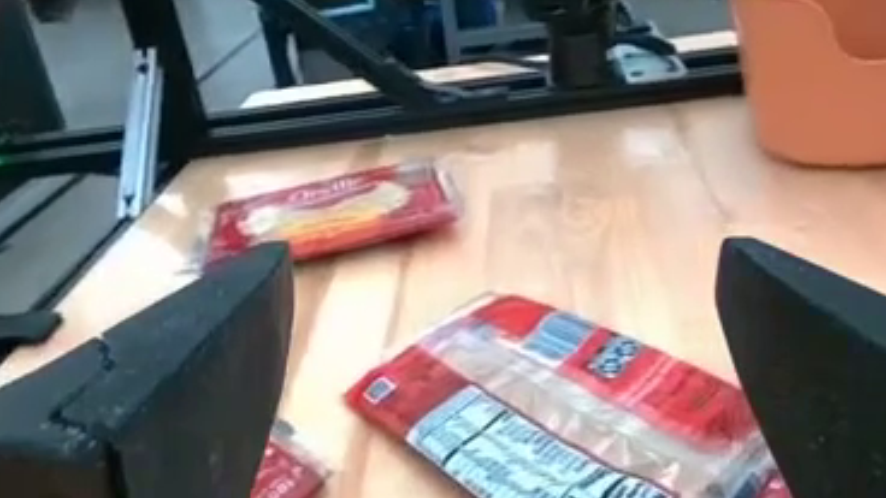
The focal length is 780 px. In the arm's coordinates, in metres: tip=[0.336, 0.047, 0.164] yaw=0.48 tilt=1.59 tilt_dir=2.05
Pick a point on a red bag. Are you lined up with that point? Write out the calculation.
Red bag: at (598, 441)
Spot straight below the gripper: below the image
Error right in the image ≈ 0.026 m
Error up in the image ≈ 0.136 m
Image right, in the arm's axes = (cos(yaw), sin(yaw)) = (cos(0.48), sin(0.48)) = (0.887, 0.462)
Image up, in the arm's axes = (-sin(yaw), cos(yaw)) = (-0.462, 0.887)
Move = error right × image right + error up × image up = 0.026 × (0.887, 0.462) + 0.136 × (-0.462, 0.887) = (-0.040, 0.133) m
Goal = tip + move = (0.336, 0.047) + (-0.040, 0.133) = (0.296, 0.180) m
Distance to move = √((-0.040)² + 0.133²) = 0.139 m
Lined up (within 0.02 m)? 0.139 ≥ 0.02, so no
